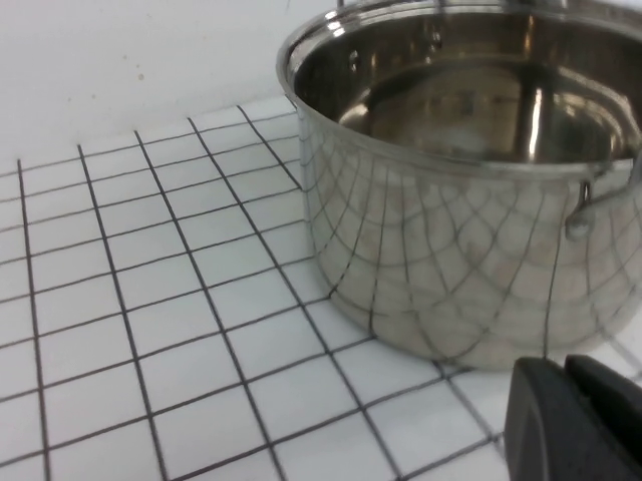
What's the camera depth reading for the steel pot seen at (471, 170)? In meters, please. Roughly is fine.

Approx. 0.23m.

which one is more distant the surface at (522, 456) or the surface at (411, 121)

The surface at (411, 121).

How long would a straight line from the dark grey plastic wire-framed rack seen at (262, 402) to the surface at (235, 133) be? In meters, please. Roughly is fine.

Not in the image.

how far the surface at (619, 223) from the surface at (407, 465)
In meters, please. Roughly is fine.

Approx. 0.14m.

